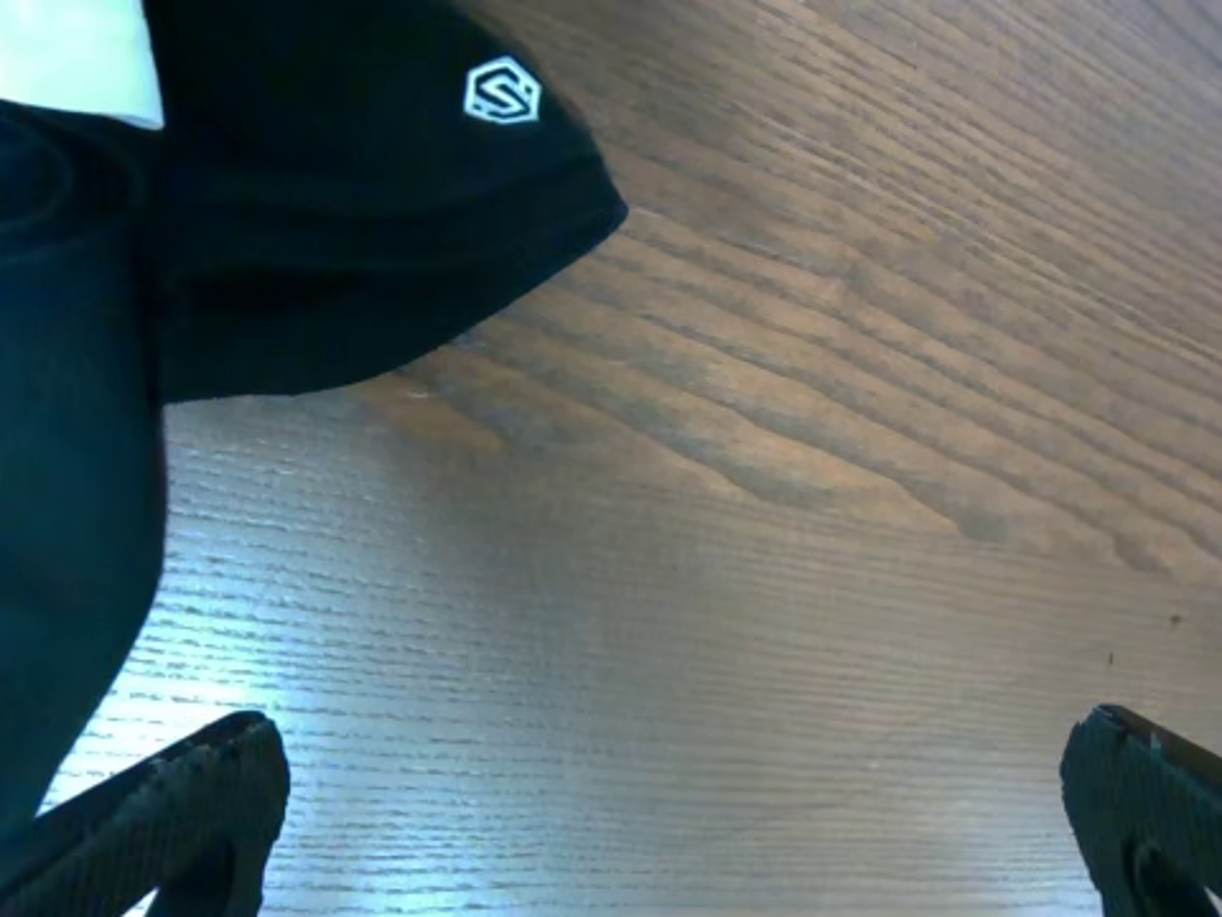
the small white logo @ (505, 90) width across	17 millimeters
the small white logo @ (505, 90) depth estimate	193 millimeters
